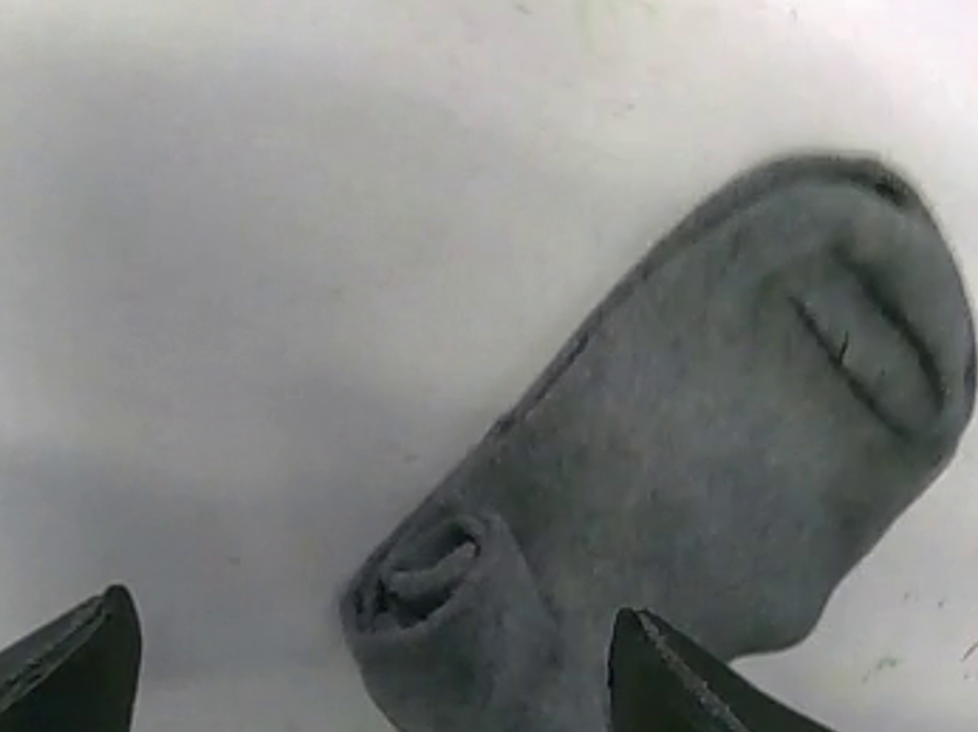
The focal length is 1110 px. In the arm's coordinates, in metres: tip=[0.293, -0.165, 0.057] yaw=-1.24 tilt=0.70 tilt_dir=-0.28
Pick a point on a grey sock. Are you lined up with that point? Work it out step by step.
Grey sock: at (719, 447)
Where the gripper would land if lowered straight down: (260, 515)
Gap right in the image ≈ 0.095 m
Gap up in the image ≈ 0.002 m
Image right, in the arm's axes = (cos(yaw), sin(yaw)) = (cos(-1.24), sin(-1.24)) = (0.325, -0.946)
Image up, in the arm's axes = (-sin(yaw), cos(yaw)) = (0.946, 0.325)
Move = gap right × image right + gap up × image up = 0.095 × (0.325, -0.946) + 0.002 × (0.946, 0.325) = (0.033, -0.089) m
Goal = tip + move = (0.293, -0.165) + (0.033, -0.089) = (0.326, -0.254) m
Length of the move = √(0.033² + (-0.089)²) = 0.095 m
Lined up (within 0.02 m)? 0.095 ≥ 0.02, so no
